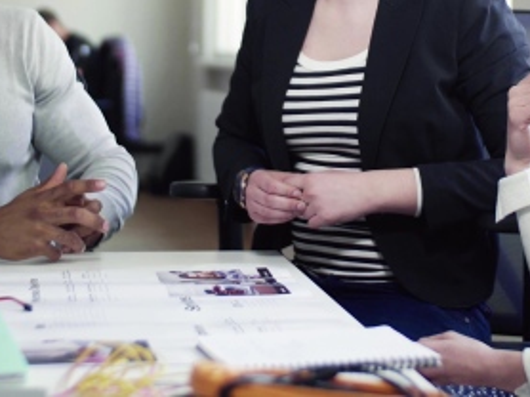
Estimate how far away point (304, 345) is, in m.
1.022
